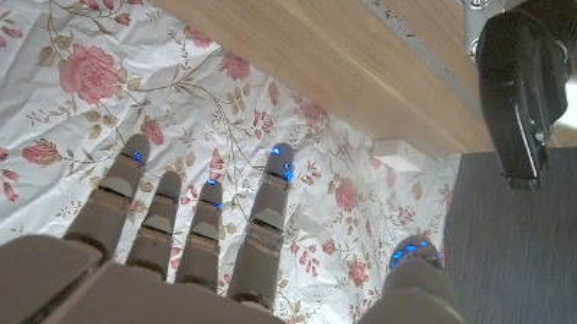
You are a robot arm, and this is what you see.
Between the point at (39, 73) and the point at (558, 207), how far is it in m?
1.86 m.

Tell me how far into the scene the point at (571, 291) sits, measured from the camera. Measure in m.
1.49 m.

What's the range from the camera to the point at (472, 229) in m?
1.66 m.

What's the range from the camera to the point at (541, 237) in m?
1.56 m.

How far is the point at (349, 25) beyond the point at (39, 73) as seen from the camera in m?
0.11 m.

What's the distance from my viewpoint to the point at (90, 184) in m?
0.45 m.

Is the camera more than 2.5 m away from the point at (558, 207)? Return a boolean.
False

